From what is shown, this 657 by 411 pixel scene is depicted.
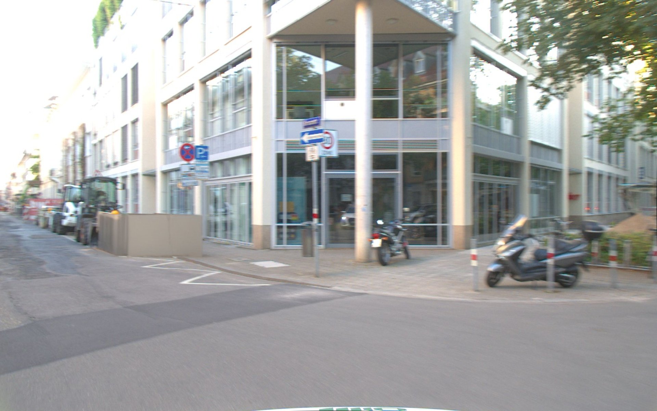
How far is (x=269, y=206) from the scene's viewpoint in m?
18.0

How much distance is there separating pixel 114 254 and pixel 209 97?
8848 mm

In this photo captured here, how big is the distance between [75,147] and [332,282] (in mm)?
54362

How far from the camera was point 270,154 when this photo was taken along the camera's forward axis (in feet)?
59.0

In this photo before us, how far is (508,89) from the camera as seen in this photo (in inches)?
908

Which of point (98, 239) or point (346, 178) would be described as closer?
point (346, 178)

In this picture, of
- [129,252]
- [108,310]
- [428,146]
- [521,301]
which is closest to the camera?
[108,310]

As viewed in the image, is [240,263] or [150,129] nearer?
[240,263]

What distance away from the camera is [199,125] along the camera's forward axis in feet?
76.8

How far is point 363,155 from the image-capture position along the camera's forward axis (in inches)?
567

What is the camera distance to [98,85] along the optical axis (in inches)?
1799

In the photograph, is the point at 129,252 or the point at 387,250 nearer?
the point at 387,250

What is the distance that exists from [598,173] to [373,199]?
2307cm

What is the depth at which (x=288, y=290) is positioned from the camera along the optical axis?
10377 mm

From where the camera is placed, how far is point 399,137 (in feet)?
58.7

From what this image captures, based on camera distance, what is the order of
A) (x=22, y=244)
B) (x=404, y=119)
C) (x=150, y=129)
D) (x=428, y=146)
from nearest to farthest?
(x=428, y=146) < (x=404, y=119) < (x=22, y=244) < (x=150, y=129)

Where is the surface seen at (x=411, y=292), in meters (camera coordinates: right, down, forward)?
(1.49, 1.63, 10.53)

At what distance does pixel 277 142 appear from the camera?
18018mm

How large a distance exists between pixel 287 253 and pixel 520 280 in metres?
8.15

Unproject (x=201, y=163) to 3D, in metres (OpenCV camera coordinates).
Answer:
(-4.00, -1.11, 16.63)

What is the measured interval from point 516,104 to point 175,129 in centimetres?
1578

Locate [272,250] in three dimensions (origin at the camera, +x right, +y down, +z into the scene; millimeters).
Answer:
(-2012, 1487, 17994)

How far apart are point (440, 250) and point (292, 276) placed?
6782 mm
